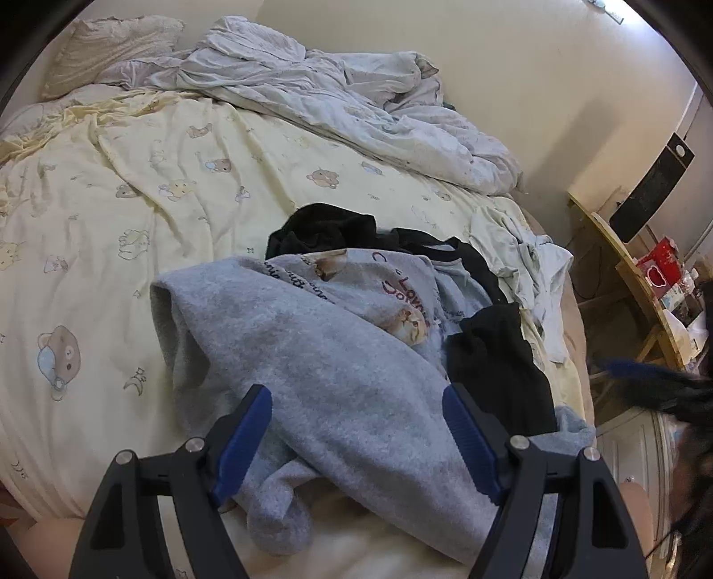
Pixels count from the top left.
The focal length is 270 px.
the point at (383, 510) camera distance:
136 mm
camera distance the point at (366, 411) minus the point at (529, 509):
105 mm
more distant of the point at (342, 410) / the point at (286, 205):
The point at (286, 205)
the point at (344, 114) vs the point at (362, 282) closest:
The point at (362, 282)
